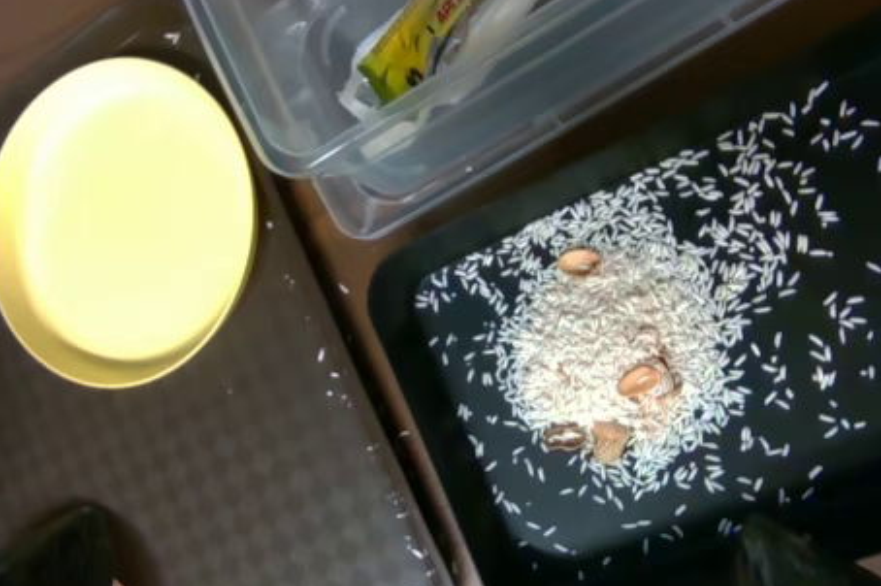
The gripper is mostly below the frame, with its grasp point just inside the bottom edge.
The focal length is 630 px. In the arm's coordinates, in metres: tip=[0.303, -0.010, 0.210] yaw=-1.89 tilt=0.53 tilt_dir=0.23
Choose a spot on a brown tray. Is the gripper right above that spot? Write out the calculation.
Brown tray: pixel (284, 571)
Going straight down, the gripper lands at: (546, 417)
Offset right in the picture: about -0.140 m
Offset up in the picture: about -0.090 m
Picture right, in the arm's axes = (cos(yaw), sin(yaw)) = (cos(-1.89), sin(-1.89)) = (-0.314, -0.949)
Picture up, in the arm's axes = (-sin(yaw), cos(yaw)) = (0.949, -0.314)
Move = offset right * picture right + offset up * picture up = -0.140 * (-0.314, -0.949) + (-0.090) * (0.949, -0.314) = (-0.041, 0.161) m
New position = tip + move = (0.303, -0.010) + (-0.041, 0.161) = (0.262, 0.151) m
Distance to move = sqrt((-0.041)^2 + 0.161^2) = 0.166 m
Lined up (within 0.02 m)? 0.166 >= 0.02, so no
